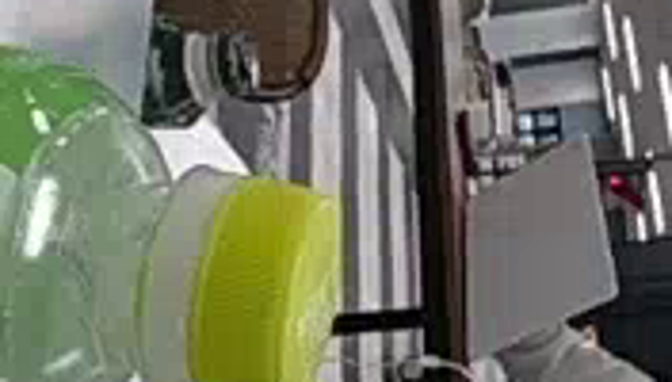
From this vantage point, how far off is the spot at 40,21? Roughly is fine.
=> About 45 cm.
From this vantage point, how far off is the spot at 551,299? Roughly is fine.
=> About 115 cm.
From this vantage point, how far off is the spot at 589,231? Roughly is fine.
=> About 118 cm.
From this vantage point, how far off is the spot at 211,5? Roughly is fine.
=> About 152 cm.
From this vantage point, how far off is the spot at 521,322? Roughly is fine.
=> About 117 cm.
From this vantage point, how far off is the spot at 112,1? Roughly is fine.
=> About 46 cm.
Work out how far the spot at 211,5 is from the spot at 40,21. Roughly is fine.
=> About 109 cm.
